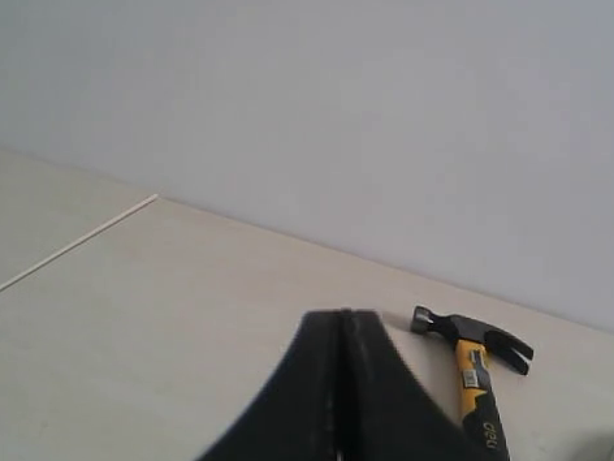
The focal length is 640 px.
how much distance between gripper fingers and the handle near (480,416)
38.3 cm.
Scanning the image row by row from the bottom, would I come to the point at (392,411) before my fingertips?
Yes.
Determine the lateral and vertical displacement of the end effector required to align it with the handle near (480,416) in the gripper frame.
Right by 10.1 cm, down by 24.6 cm.
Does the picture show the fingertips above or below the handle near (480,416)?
Above.
